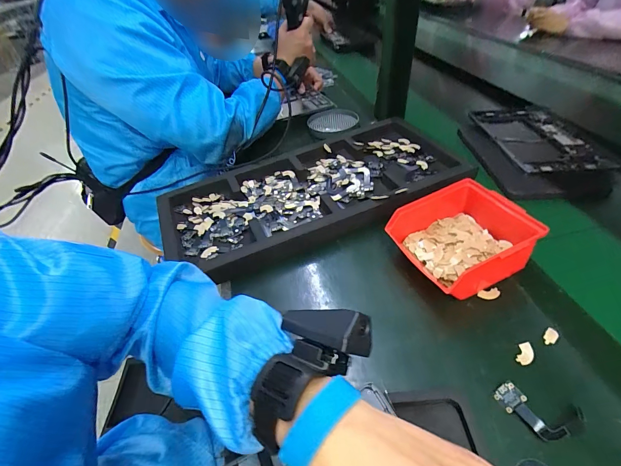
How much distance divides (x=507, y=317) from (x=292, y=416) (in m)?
0.273

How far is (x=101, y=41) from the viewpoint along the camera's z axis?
494mm

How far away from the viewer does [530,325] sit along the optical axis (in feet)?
1.098

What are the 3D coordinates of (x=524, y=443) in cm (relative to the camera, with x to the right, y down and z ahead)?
(17.7, 17.4, 26.4)

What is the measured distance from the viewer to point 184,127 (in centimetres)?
58.4

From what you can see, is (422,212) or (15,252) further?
(422,212)

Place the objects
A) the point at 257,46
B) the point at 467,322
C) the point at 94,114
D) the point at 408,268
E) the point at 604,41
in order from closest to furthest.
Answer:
the point at 467,322 → the point at 408,268 → the point at 94,114 → the point at 604,41 → the point at 257,46

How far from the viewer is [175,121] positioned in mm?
577

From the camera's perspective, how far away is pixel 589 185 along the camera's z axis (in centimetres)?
48.0

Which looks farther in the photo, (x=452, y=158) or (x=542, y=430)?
(x=452, y=158)

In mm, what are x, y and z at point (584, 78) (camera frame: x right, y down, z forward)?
(837, -471, 976)

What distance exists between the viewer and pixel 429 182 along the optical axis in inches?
18.75

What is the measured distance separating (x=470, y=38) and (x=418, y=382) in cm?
159.5

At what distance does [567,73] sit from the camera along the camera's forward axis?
0.990m

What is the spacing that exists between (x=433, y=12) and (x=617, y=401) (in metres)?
1.622

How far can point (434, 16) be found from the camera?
4.631ft

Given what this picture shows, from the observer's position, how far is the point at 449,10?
1387 mm

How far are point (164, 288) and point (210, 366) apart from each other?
0.331ft

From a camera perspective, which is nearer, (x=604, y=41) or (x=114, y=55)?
(x=114, y=55)

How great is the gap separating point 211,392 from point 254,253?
0.221 meters

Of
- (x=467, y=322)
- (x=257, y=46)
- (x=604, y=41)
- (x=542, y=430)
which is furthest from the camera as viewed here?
(x=257, y=46)

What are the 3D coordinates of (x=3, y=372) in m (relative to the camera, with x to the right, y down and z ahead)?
(-0.195, 0.088, 0.203)

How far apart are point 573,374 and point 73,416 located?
0.433 meters
